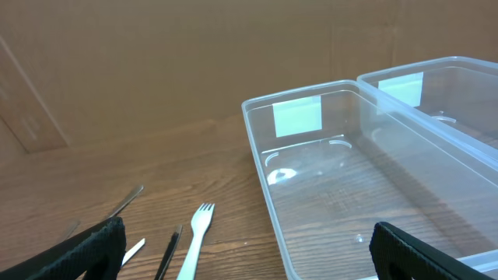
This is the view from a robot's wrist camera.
Prompt: Figure out the distance from the fingertips to the white plastic fork near (194, 237).
Response: roughly 236 mm

Prompt: Does the end effector have to travel left to line up with the black utensil near (170, 253)? Yes or no?
Response: yes

Prompt: Which one, up or down in the camera frame, makes the tool point straight at the black utensil near (170, 253)?
Response: down

